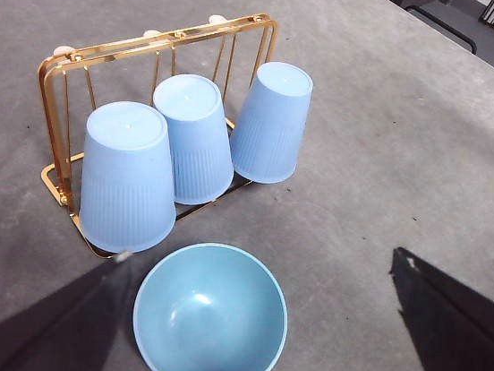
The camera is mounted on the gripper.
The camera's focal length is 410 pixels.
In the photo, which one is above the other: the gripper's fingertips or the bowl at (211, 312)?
The gripper's fingertips.

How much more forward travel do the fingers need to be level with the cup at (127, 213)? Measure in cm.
~18.2 cm.

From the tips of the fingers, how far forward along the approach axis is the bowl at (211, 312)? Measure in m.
~0.191 m.

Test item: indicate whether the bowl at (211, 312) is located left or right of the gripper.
Left.

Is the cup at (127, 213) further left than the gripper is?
Yes.

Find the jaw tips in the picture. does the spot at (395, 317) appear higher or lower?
Lower.

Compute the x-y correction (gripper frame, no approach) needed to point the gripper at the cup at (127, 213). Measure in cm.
Left: 10.7 cm, down: 7.8 cm.

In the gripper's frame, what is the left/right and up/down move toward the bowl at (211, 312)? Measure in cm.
Left: 4.7 cm, down: 18.1 cm.

